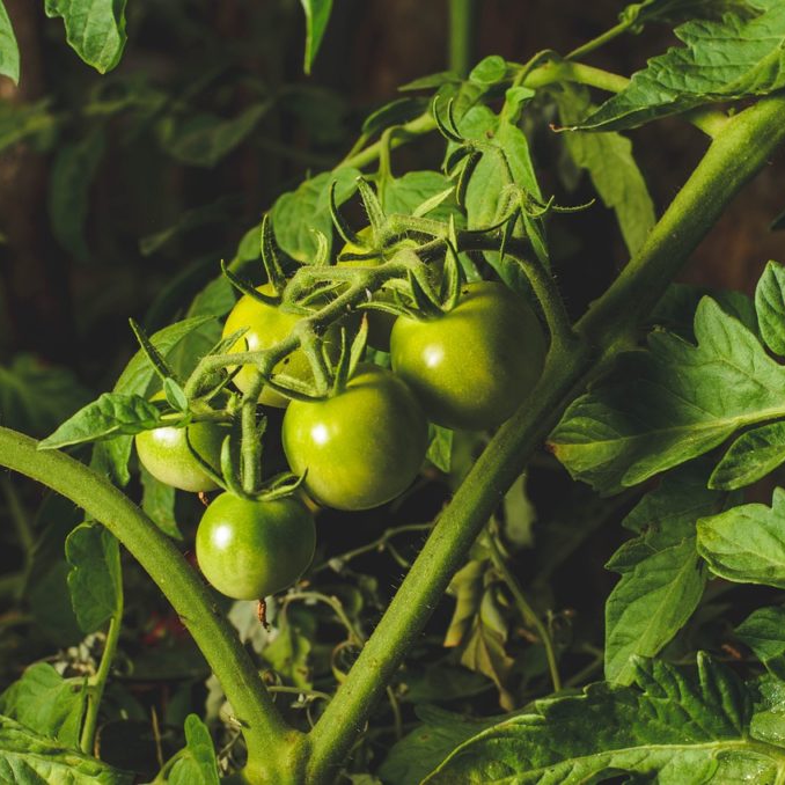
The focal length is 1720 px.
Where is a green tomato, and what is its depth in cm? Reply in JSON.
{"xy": [471, 357], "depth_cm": 49.4}
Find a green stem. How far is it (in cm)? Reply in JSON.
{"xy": [101, 681], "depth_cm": 56.3}
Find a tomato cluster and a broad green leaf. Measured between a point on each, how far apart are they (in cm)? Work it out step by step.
Tomato cluster: pixel (350, 425), depth ≈ 48.1 cm
Broad green leaf: pixel (706, 387), depth ≈ 52.5 cm
Offset in the image plane ≈ 10.8 cm
Depth offset = 52.5 - 48.1 = 4.4 cm
Distance = sqrt(offset in the image plane^2 + depth offset^2) = sqrt(10.8^2 + 4.4^2) = 11.7 cm
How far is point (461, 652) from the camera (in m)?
0.666
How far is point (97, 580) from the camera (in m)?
0.564
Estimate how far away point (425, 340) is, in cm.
49.8
